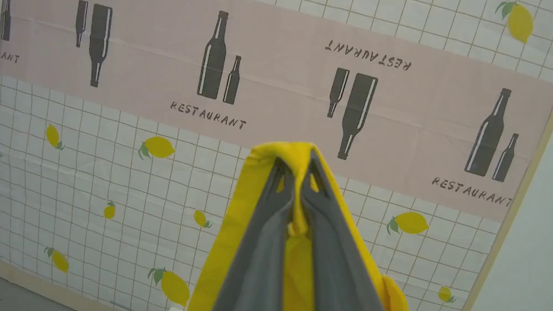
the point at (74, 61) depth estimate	61.4cm
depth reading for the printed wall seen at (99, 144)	65.2cm
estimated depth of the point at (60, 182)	69.4cm
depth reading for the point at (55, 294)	79.0cm
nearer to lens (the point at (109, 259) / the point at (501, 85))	the point at (501, 85)
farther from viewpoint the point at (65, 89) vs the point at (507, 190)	the point at (65, 89)
